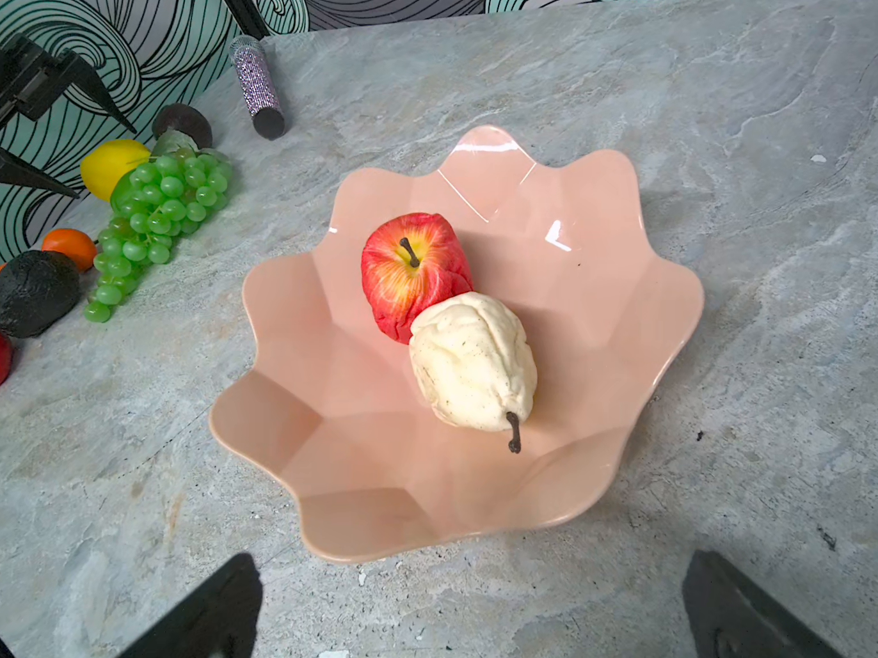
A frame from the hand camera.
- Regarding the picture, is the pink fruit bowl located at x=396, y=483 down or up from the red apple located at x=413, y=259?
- Down.
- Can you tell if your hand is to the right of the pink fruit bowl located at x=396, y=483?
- Yes.
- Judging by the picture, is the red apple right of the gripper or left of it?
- Left.
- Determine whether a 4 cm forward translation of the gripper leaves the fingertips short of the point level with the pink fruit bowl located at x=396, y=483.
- Yes.
